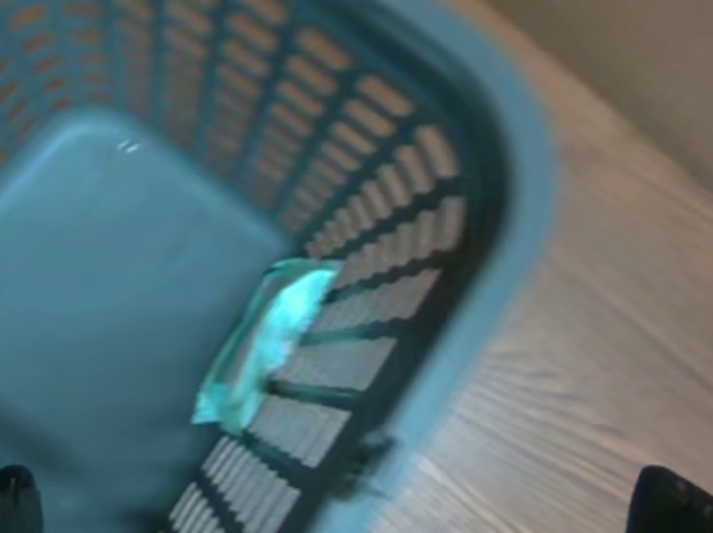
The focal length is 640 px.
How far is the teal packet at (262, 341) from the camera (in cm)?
42.6
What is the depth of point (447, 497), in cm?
50.5
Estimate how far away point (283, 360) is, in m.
0.402
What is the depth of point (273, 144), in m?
0.387
